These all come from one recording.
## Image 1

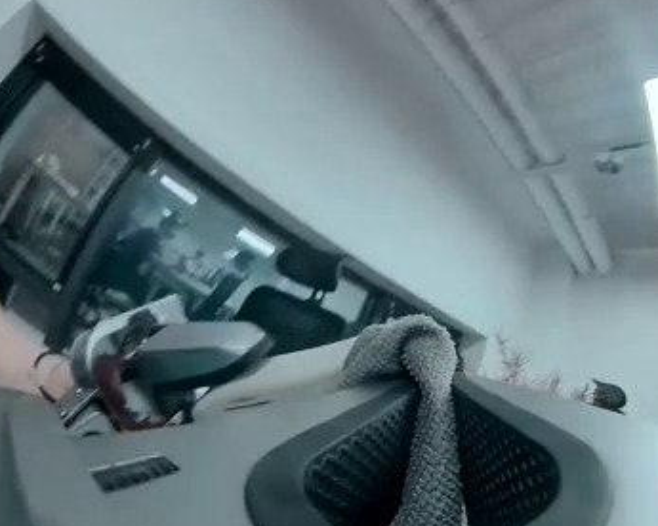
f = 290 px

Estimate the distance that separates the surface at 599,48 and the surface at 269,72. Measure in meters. 2.25 metres
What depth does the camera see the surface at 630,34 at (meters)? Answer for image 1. 0.82 metres
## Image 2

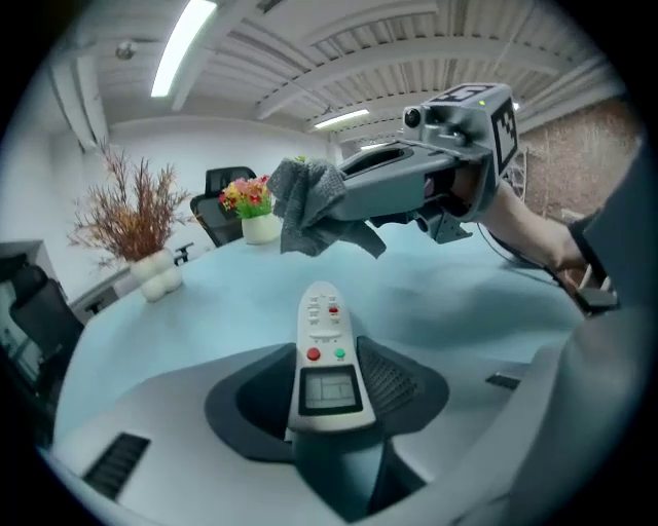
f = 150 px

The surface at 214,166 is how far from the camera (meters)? 2.21 metres
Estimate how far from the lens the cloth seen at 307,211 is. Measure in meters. 0.10 metres
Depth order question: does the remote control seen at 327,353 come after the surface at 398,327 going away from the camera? no
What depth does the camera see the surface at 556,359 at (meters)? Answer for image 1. 2.36 metres
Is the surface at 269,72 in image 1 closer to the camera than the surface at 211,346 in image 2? no
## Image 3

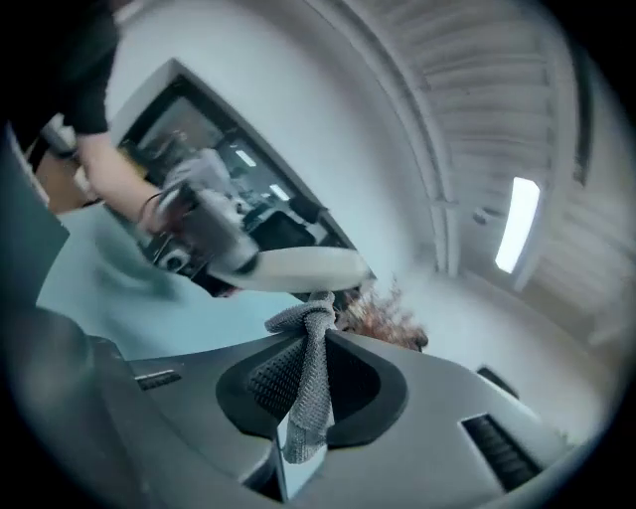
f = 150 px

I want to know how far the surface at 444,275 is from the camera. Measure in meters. 2.52 metres
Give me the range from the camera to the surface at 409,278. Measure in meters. 2.91 metres
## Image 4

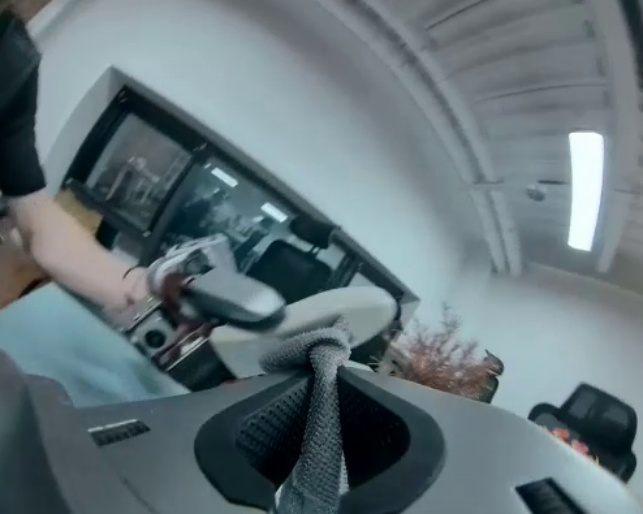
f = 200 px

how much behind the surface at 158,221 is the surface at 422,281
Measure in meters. 1.12 metres
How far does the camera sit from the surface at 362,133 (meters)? 1.77 metres
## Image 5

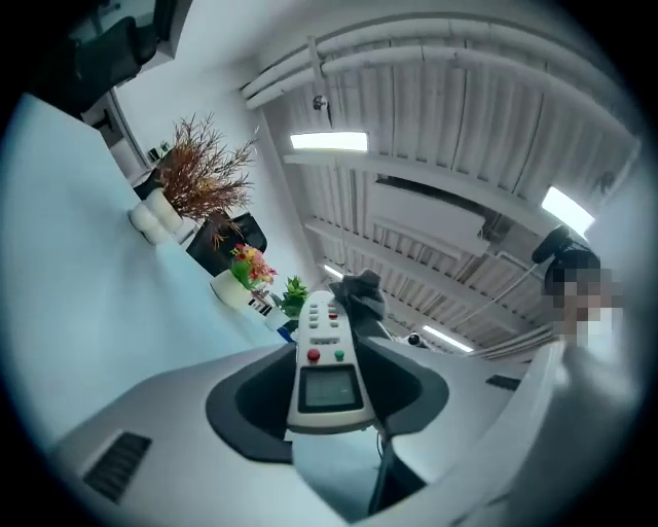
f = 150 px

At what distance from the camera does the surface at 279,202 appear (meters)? 3.38 metres
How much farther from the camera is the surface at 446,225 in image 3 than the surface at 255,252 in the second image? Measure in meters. 1.52 metres
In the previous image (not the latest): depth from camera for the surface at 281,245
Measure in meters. 1.29 metres
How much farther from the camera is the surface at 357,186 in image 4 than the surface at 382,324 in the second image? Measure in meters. 1.73 metres
